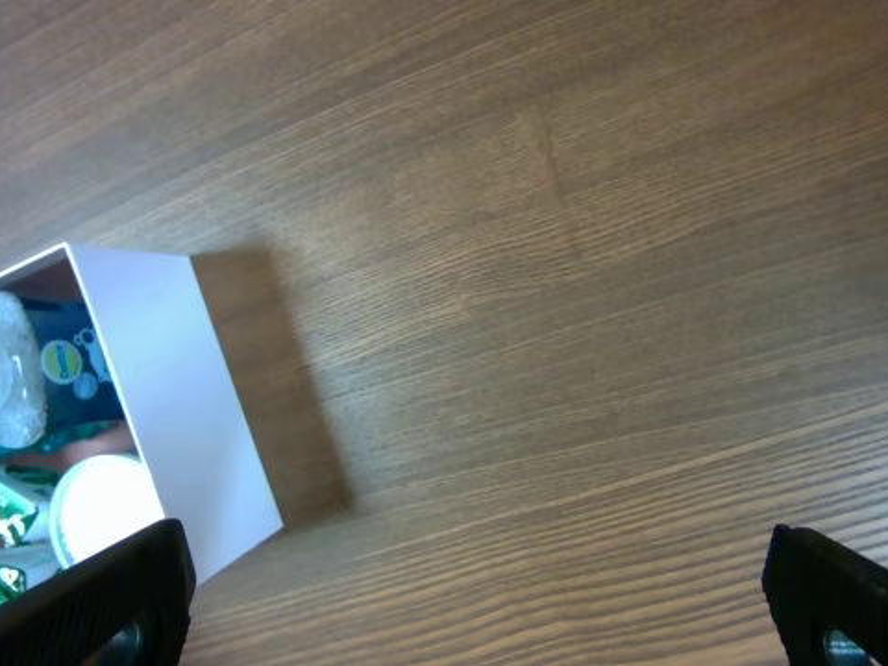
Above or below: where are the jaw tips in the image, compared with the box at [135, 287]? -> In the image, the jaw tips are below the box at [135, 287].
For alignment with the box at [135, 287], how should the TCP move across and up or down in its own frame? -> You'd move 20.4 centimetres to the left and 4.6 centimetres down.
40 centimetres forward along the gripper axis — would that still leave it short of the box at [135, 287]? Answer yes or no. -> no
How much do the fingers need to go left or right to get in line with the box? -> That's 20.4 centimetres to the left.
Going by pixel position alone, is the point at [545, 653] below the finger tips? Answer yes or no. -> Yes.
